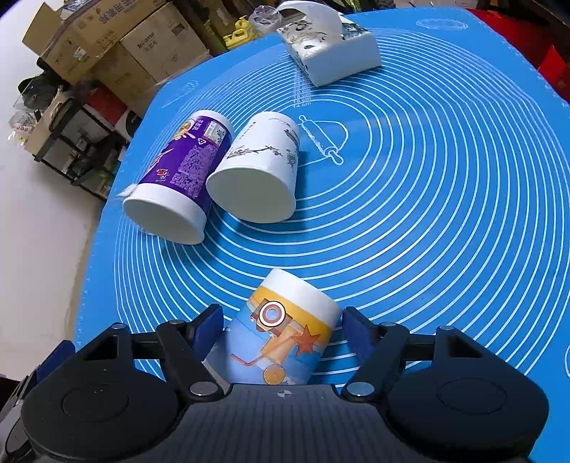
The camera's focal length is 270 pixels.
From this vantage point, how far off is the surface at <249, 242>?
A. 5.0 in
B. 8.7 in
B
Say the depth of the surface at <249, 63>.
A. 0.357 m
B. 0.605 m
A
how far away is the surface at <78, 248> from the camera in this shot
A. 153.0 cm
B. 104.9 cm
B
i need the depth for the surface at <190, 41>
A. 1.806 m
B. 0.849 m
B
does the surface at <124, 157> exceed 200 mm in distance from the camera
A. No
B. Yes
B
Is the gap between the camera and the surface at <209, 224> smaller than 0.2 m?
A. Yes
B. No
B
